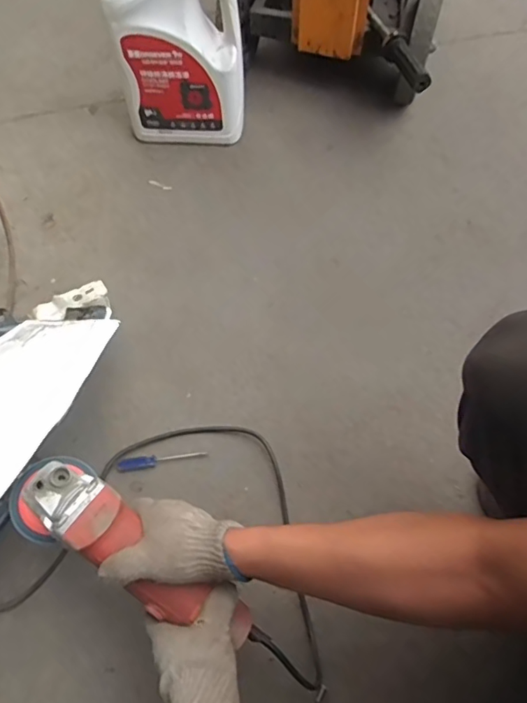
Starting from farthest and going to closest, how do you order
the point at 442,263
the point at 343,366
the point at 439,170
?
the point at 439,170
the point at 442,263
the point at 343,366

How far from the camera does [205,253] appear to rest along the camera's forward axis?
842 mm

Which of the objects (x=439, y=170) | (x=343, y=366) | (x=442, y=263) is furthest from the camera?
(x=439, y=170)

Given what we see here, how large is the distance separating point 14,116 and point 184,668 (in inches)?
40.29

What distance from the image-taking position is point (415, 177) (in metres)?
0.911

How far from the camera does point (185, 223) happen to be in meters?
0.865

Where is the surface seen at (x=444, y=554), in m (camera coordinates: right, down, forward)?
(0.137, 0.154, 0.376)

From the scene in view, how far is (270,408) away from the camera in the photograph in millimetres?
720

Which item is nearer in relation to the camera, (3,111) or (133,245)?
(133,245)

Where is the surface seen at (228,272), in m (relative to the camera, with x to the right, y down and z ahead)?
(-0.059, -0.132, 0.825)

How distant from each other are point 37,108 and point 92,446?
0.725 metres

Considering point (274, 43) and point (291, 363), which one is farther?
point (274, 43)

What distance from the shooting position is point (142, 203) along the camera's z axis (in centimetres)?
88.4

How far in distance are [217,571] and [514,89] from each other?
113.4cm

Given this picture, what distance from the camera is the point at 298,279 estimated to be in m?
0.816

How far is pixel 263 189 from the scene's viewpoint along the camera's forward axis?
89.4 cm

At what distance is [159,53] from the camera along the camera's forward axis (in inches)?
30.82

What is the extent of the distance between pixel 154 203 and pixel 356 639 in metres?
0.744

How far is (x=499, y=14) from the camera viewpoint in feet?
3.795

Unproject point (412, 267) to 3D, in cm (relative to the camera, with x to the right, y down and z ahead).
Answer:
(24.8, -14.1, 82.5)

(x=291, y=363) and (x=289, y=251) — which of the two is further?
(x=289, y=251)

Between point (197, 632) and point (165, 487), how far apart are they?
0.252 m

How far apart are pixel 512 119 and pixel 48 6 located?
1075 millimetres
